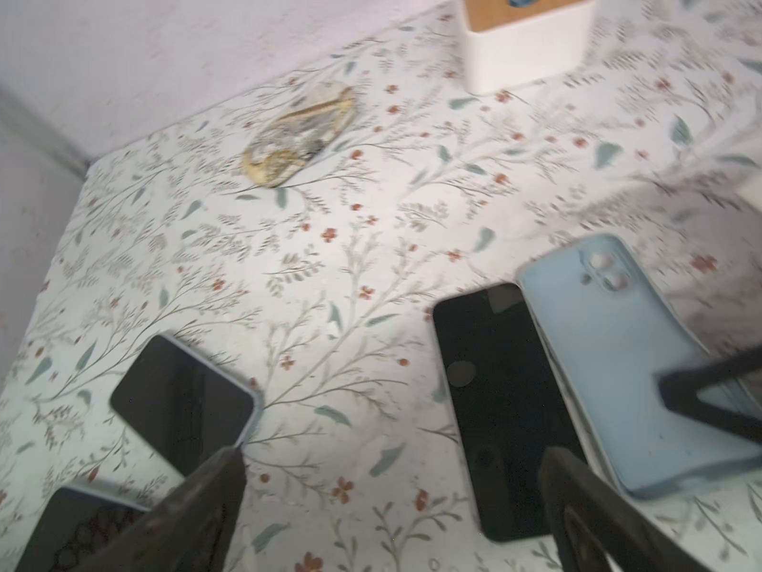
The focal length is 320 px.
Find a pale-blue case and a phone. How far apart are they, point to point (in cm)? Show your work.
Pale-blue case: pixel (626, 357), depth ≈ 20.6 cm
Phone: pixel (501, 411), depth ≈ 21.2 cm
Difference in the image plane ≈ 8.6 cm
Depth difference = 21.2 - 20.6 = 0.6 cm
Straight-line distance = √(difference in the image plane² + depth difference²) = √(8.6² + 0.6²) = 8.6 cm
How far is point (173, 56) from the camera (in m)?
0.488
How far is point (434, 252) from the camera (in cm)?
28.4
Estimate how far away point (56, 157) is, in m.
0.531
